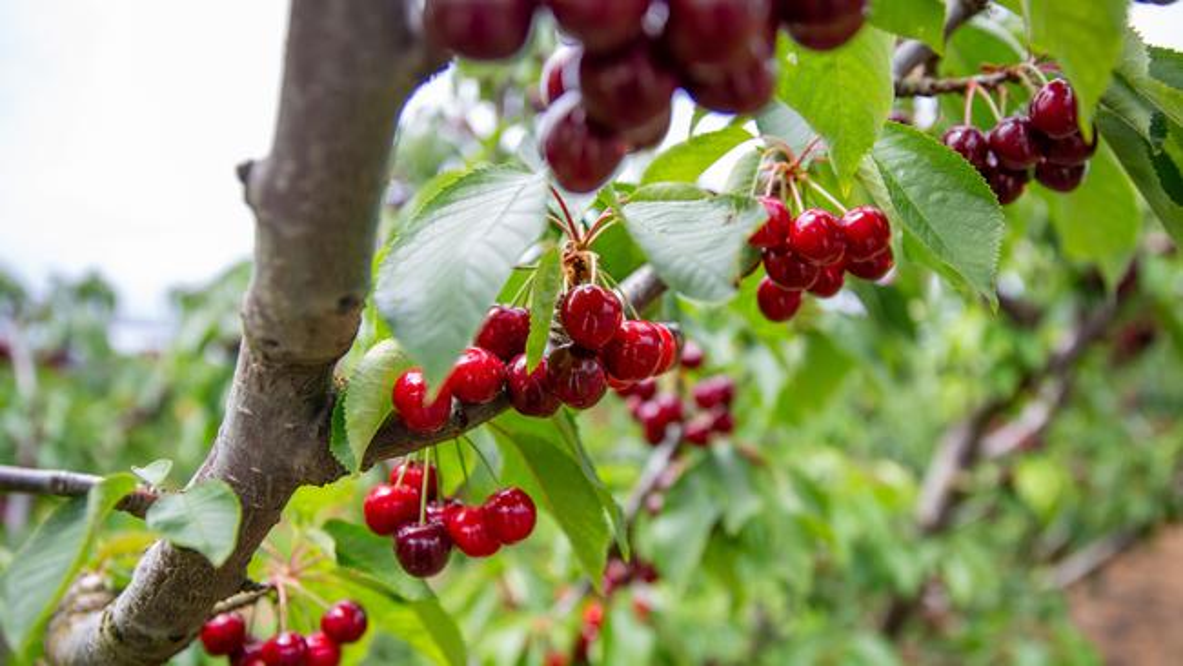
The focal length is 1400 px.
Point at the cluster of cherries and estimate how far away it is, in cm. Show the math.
Pixel: (443, 519)
Edge pixels: (363, 510), (532, 528)
Size in the image = sqrt((532 - 363)^2 + (528 - 510)^2) = 170 px
Actual size ≈ 7.6 cm
Distance = focal length * actual size / size in the image = 1400 * 7.6 / 170 = 62.6 cm
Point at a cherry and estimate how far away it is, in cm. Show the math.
Pixel: (577, 146)
Edge pixels: (552, 104), (601, 184)
Size in the image = sqrt((601 - 552)^2 + (184 - 104)^2) = 94 px
Actual size ≈ 2.8 cm
Distance = focal length * actual size / size in the image = 1400 * 2.8 / 94 = 41.7 cm
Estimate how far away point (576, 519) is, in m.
0.65
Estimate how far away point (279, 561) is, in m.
0.71
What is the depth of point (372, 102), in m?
0.40
